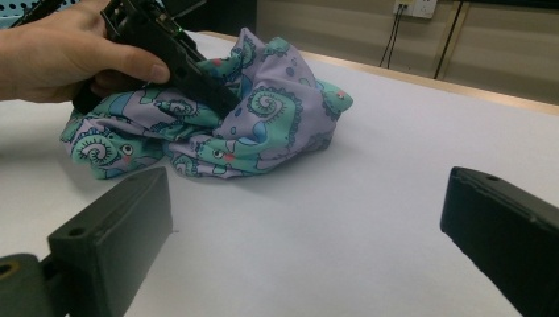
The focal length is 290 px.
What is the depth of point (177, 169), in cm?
23.8
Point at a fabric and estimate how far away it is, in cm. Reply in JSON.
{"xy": [147, 124], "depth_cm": 22.5}
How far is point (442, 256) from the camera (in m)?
0.179
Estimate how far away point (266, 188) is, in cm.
22.6
